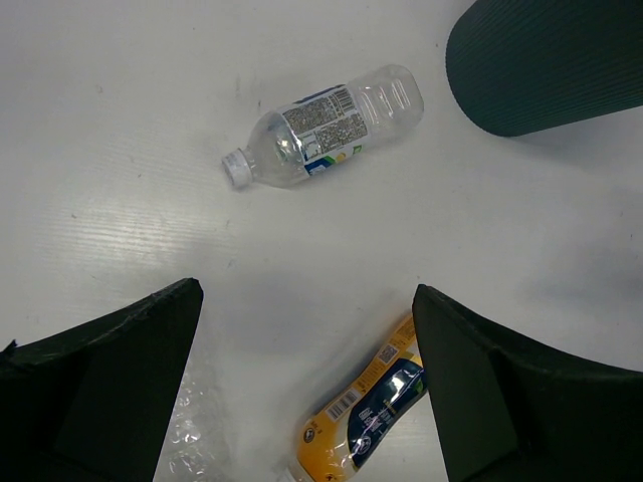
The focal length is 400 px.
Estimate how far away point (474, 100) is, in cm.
43.7
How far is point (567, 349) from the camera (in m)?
0.506
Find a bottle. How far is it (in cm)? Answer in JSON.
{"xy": [311, 135], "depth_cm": 33.7}
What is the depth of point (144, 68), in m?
0.357
